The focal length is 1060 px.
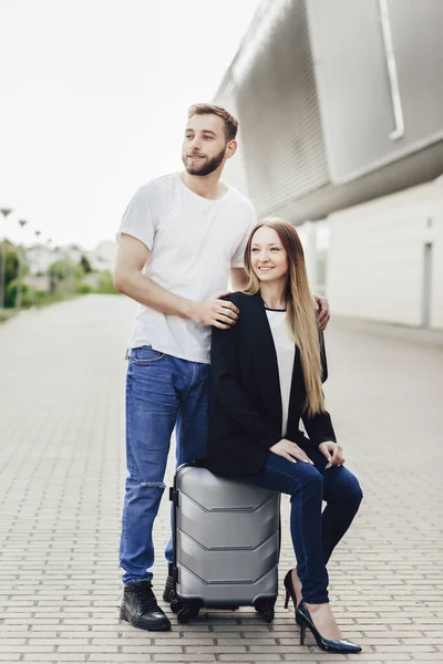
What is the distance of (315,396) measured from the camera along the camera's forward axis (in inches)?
164

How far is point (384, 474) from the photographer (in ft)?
25.9

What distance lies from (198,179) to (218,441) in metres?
1.06

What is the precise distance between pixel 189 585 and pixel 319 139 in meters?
32.2

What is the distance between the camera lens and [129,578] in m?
4.20

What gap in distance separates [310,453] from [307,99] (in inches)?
1270

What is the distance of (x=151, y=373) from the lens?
4.21 m

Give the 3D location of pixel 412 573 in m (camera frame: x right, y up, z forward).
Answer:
(0.92, -1.16, 5.09)

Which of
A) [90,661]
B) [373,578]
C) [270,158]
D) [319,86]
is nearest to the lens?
[90,661]

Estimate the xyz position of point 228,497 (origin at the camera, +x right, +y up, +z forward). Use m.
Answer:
(0.03, -0.64, 4.09)

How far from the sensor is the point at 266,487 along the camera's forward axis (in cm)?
403

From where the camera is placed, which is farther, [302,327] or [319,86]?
[319,86]

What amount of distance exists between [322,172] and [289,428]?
32708 mm

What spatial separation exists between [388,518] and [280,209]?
4248 cm

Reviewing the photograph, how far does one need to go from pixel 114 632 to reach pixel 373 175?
27.4 metres

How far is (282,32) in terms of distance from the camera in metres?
34.9

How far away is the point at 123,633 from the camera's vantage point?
405cm

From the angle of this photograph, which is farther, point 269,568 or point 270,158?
point 270,158

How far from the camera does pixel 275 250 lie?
4.20 meters

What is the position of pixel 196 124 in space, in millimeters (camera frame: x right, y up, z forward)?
(-99, 824, 4215)

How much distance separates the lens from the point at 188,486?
4.10 metres

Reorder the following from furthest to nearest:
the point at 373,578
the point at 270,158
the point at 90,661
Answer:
1. the point at 270,158
2. the point at 373,578
3. the point at 90,661

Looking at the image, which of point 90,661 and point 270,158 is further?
point 270,158
